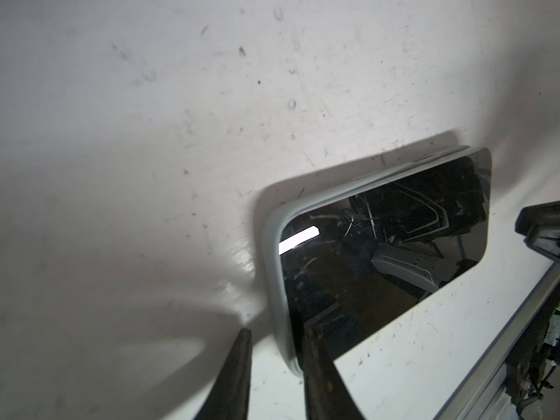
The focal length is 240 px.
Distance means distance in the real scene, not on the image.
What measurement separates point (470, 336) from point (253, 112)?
0.257 meters

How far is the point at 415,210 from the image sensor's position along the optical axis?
11.8 centimetres

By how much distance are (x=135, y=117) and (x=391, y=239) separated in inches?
4.42

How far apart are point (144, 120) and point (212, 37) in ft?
0.105

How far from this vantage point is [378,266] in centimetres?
11.3

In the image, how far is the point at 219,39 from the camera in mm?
73

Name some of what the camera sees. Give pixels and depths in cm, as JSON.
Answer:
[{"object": "pale grey phone case", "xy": [272, 261], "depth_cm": 8.9}]

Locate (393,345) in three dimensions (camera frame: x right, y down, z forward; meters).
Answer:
(0.072, 0.081, 0.153)

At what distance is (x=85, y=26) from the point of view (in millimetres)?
58

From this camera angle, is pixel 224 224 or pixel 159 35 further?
pixel 224 224

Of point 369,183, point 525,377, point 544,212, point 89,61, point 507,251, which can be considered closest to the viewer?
point 89,61

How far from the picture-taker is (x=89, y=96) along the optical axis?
61 mm

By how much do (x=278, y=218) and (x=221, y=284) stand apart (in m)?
0.032

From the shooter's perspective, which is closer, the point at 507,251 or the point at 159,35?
the point at 159,35

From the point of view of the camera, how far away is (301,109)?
9.0 cm

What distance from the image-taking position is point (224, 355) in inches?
3.75

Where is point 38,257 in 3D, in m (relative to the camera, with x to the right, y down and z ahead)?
(-0.064, 0.012, 0.062)

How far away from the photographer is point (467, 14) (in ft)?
0.429
